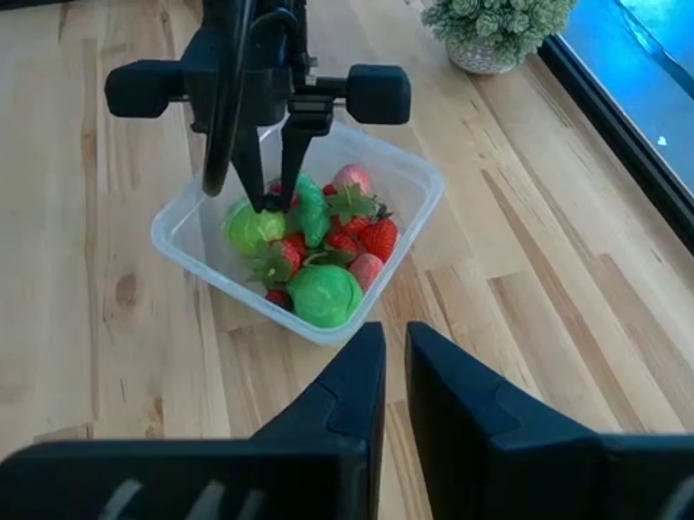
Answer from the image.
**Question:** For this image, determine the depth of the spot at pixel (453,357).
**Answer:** 8.5 centimeters

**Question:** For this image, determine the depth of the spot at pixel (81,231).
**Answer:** 41.9 centimeters

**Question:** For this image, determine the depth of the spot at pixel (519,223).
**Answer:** 43.6 centimeters

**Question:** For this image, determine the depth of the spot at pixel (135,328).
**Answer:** 37.1 centimeters

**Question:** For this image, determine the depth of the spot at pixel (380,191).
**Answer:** 42.0 centimeters

